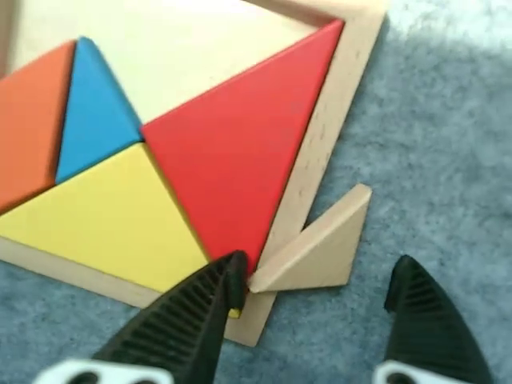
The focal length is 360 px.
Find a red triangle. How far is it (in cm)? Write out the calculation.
Location: (241, 144)
Edges: (182, 104), (298, 147)
Span in pixels = sqrt((298 - 182)^2 + (147 - 104)^2) = 124 px
Actual span ≈ 3.8 cm
Distance = focal length * actual span / span in pixels = 360 * 3.8 / 124 = 11.0 cm
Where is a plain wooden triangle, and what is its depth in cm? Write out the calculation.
Location: (316, 249)
Edges: (302, 230), (346, 282)
Span in pixels = sqrt((346 - 302)^2 + (282 - 230)^2) = 68 px
Actual span ≈ 2.4 cm
Distance = focal length * actual span / span in pixels = 360 * 2.4 / 68 = 12.7 cm
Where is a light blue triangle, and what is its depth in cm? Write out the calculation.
Location: (92, 112)
Edges: (65, 110), (139, 121)
Span in pixels = sqrt((139 - 65)^2 + (121 - 110)^2) = 75 px
Actual span ≈ 2.3 cm
Distance = focal length * actual span / span in pixels = 360 * 2.3 / 75 = 11.0 cm
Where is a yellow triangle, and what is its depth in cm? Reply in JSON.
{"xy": [113, 217], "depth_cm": 12.2}
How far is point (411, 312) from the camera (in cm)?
9.2
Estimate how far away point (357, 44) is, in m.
0.104
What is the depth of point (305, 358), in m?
0.137
